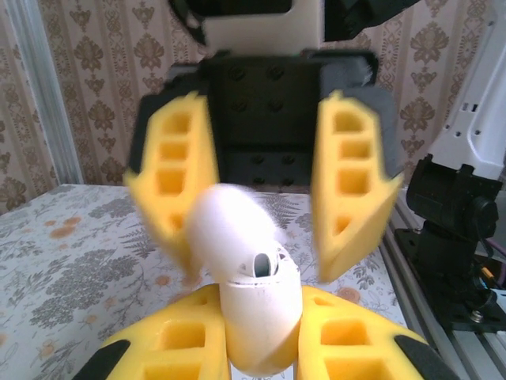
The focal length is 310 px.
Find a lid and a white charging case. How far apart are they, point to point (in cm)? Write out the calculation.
Lid: at (226, 226), depth ≈ 7.0 cm
White charging case: at (261, 317), depth ≈ 6.6 cm
Gap in the image plane ≈ 2.1 cm
Depth gap = 7.0 - 6.6 = 0.4 cm
Straight-line distance = √(gap in the image plane² + depth gap²) = √(2.1² + 0.4²) = 2.1 cm
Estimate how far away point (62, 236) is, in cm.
52.3
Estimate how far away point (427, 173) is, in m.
0.36
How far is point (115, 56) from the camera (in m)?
0.67
